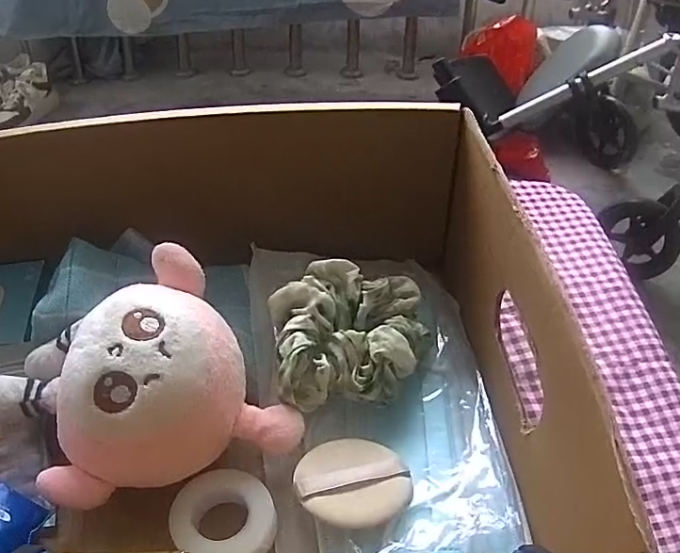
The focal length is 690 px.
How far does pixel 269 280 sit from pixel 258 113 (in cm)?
9.4

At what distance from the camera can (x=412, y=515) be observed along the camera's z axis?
295 mm

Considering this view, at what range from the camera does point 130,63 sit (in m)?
1.730

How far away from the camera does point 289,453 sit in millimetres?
323

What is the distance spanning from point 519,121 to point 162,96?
976mm

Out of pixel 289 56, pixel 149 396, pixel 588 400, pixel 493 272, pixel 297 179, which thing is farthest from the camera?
pixel 289 56

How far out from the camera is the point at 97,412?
28.5 cm

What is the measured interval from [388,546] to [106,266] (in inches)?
8.38

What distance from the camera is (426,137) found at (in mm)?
397

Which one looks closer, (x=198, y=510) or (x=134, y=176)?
(x=198, y=510)

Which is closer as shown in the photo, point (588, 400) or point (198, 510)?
point (588, 400)

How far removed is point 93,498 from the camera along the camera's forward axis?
292 millimetres

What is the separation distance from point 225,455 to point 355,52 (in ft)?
5.145

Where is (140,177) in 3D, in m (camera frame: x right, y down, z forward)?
(-0.112, -0.058, 0.391)

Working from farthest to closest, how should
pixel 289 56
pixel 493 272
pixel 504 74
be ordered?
pixel 289 56
pixel 504 74
pixel 493 272

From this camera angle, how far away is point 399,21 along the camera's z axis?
1.714 m

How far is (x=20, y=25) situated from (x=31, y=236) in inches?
58.00

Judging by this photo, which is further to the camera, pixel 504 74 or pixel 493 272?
pixel 504 74

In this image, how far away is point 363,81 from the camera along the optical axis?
176.3 cm

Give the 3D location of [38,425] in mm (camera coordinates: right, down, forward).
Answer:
(-152, 72, 328)

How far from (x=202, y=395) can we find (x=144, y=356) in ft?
0.099

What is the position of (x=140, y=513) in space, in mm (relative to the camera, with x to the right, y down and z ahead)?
(-91, 107, 300)

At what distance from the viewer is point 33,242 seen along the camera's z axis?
406 millimetres
